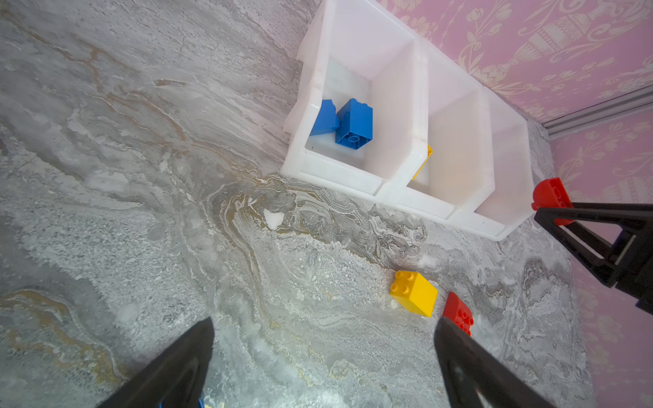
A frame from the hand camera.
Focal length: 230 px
### Estimate, in the real 3D scene, the distance from pixel (433, 96) to pixel (300, 192).
roughly 23.5 cm

### What depth would a depth sensor at the camera report for pixel (300, 192)?
roughly 24.8 cm

### Can you tell how far pixel (279, 347) is from the camera?
roughly 21.1 cm

### From where this photo was taken, how far away is pixel (433, 96)?
roughly 32.4 cm

### Quick one: depth of pixel (566, 105)?
roughly 58.3 cm

### How far back from the lens is pixel (262, 218)?
roughly 22.4 cm

### Find the real distance, not the image one, between pixel (279, 347) and pixel (566, 105).
roughly 83.4 cm

